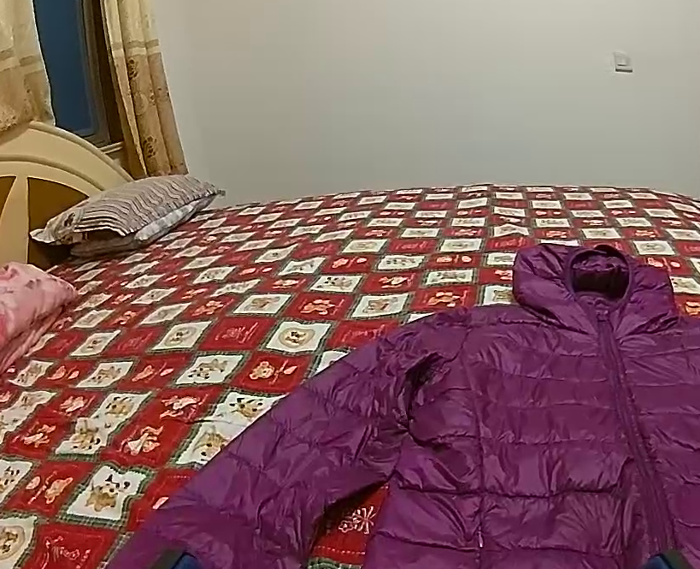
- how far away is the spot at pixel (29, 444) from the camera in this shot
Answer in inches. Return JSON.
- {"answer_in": 22.4}
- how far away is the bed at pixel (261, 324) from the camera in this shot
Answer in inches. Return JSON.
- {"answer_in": 31.0}
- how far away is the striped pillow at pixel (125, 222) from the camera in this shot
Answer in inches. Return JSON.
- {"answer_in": 55.7}
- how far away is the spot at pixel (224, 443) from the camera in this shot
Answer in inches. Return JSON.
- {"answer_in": 20.3}
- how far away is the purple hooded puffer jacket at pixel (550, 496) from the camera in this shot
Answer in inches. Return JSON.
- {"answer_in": 14.4}
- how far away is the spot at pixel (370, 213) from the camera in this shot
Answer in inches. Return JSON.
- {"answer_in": 54.3}
